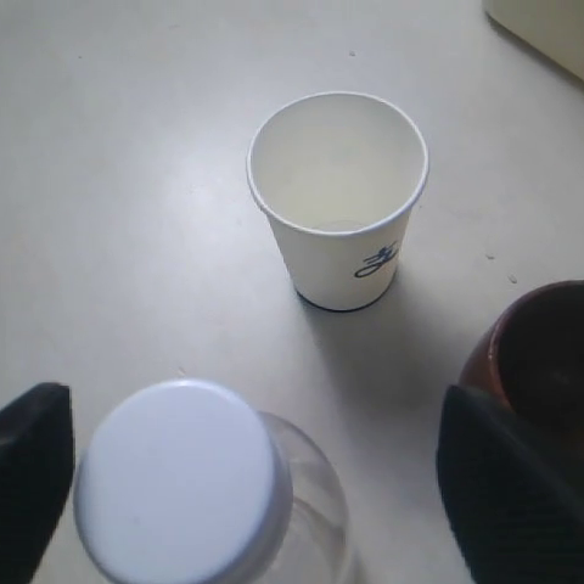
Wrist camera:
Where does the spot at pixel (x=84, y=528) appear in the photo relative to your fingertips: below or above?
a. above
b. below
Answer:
b. below
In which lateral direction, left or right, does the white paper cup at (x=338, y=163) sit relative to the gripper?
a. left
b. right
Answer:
b. right
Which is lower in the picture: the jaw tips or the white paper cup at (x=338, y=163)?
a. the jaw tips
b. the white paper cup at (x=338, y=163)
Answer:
a. the jaw tips
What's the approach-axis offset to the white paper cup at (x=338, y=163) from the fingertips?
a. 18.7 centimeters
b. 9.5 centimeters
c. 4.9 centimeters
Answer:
a. 18.7 centimeters
